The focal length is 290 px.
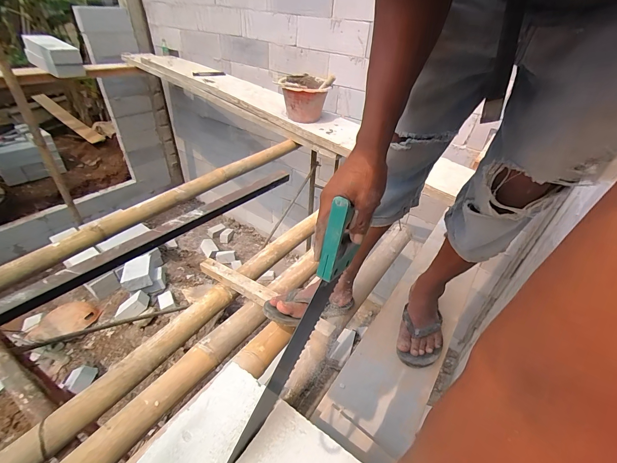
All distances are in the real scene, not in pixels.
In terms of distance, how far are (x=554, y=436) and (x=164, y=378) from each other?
2.346 feet

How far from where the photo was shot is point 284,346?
74.1 centimetres

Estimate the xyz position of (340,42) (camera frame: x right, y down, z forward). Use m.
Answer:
(0.240, -1.404, 2.184)

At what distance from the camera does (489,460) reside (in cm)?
14.5

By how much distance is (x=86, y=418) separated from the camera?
0.604 meters

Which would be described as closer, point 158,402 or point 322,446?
point 322,446

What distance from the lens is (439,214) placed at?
1.291 meters

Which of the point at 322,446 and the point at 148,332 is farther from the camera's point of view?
the point at 148,332

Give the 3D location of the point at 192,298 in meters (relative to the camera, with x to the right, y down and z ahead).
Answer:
(-1.014, 0.586, 2.573)

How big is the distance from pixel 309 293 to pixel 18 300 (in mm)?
860

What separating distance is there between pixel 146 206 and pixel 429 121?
3.571 feet

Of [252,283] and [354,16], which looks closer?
[252,283]

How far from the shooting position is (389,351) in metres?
0.723

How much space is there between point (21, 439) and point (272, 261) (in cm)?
67.0

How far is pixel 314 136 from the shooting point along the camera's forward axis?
1.650 meters

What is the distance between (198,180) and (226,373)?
1.055 meters

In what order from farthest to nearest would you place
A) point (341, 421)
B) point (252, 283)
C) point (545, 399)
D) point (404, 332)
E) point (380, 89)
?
point (252, 283) → point (404, 332) → point (341, 421) → point (380, 89) → point (545, 399)

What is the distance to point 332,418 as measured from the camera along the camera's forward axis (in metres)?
0.531

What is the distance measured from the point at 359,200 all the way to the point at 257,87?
217.0 cm

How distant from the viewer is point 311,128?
5.521 feet

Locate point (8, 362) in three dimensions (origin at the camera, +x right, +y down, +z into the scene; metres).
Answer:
(-0.778, 0.339, 0.760)

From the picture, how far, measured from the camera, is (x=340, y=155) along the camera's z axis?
64.45 inches

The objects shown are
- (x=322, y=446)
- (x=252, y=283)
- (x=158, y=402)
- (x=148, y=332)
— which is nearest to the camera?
(x=322, y=446)
